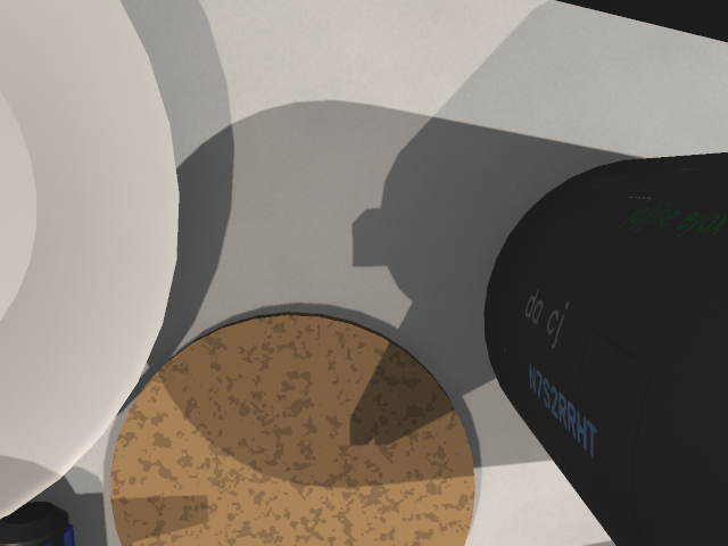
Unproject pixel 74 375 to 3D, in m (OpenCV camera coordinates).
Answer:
(-0.065, 0.023, 0.145)

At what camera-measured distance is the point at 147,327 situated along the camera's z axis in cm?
14.1

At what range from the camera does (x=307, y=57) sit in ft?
0.494

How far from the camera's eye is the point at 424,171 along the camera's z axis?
0.155m

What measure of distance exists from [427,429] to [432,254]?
43mm

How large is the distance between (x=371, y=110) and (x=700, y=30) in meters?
0.077

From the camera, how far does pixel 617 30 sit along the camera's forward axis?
0.497ft

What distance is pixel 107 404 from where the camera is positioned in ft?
0.469

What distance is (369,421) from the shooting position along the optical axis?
15.9cm

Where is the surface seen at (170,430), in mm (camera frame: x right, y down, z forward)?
(-47, 38, 158)

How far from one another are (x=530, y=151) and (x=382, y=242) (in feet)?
0.136

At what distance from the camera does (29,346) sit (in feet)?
0.489

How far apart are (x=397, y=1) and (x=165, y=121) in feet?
0.196

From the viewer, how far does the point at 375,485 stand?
0.529 feet
